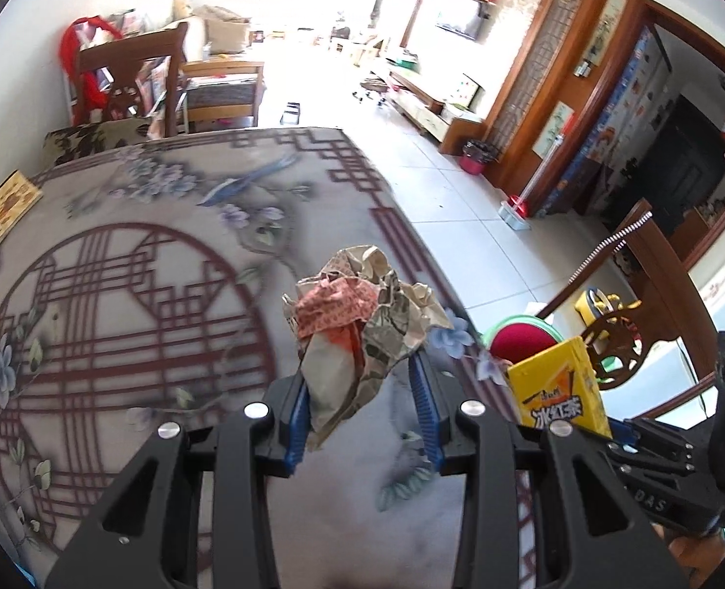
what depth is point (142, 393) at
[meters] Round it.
0.22 meters.
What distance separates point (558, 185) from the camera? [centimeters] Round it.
192 centimeters.
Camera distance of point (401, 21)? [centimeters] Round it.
274 centimeters.
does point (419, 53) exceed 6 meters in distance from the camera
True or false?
False.
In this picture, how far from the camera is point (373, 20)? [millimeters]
3239 millimeters.
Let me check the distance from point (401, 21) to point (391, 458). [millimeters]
4537 millimeters.
